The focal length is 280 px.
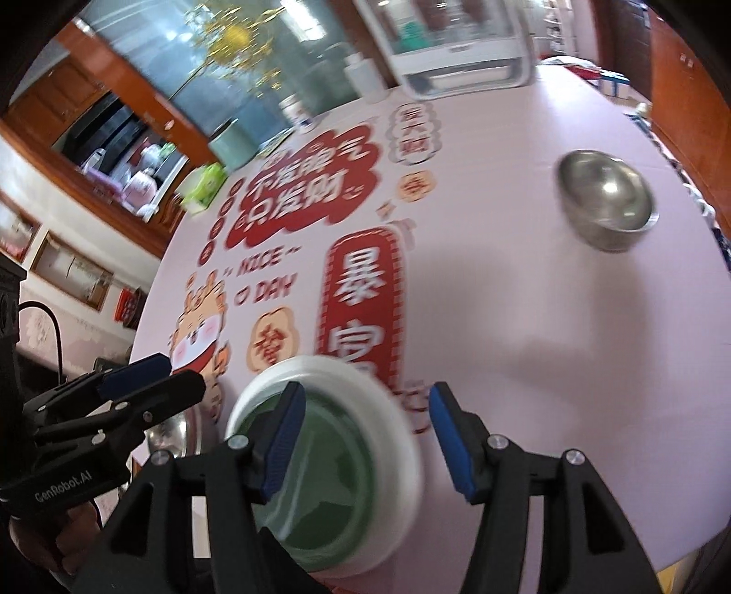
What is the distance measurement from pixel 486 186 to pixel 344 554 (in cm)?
38.9

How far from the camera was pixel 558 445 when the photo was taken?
6.34 inches

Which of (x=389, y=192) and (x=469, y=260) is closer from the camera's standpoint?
(x=469, y=260)

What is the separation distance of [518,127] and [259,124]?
688mm

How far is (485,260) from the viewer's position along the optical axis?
0.249 meters

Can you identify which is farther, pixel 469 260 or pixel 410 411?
pixel 469 260

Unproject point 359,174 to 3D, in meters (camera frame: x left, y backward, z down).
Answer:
(0.011, -0.386, -0.213)

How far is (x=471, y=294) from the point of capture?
0.243m

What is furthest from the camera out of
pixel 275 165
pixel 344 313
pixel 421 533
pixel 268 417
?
pixel 275 165

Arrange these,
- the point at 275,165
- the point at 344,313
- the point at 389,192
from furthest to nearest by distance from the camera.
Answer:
the point at 275,165, the point at 389,192, the point at 344,313

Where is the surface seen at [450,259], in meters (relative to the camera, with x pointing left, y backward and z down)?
(-0.083, -0.266, -0.055)

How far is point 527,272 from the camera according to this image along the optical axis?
0.741 feet

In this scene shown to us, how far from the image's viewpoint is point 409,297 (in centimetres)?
26.9

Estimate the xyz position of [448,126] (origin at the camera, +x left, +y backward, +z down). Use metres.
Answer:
(-0.130, -0.355, -0.298)

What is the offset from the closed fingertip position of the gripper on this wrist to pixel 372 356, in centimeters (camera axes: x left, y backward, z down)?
(-0.4, -13.2, 0.3)

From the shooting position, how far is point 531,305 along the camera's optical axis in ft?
0.701

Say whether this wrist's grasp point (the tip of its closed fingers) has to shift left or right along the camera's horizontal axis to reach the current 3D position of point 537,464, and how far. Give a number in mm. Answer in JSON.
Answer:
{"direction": "right", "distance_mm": 53}

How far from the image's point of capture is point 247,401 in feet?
0.917

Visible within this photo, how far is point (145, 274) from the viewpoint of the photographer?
137.9 centimetres

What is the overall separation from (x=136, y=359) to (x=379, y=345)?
0.643 metres

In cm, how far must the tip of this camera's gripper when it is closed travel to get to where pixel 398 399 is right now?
11.4

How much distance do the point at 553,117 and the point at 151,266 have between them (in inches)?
75.53

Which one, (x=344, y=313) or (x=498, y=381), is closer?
(x=498, y=381)

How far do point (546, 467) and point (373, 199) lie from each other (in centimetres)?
34.9

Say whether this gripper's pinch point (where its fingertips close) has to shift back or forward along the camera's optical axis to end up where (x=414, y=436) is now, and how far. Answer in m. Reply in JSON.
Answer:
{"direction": "forward", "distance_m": 0.086}

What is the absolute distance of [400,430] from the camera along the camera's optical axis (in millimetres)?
205

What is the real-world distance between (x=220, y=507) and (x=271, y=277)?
1.157 feet
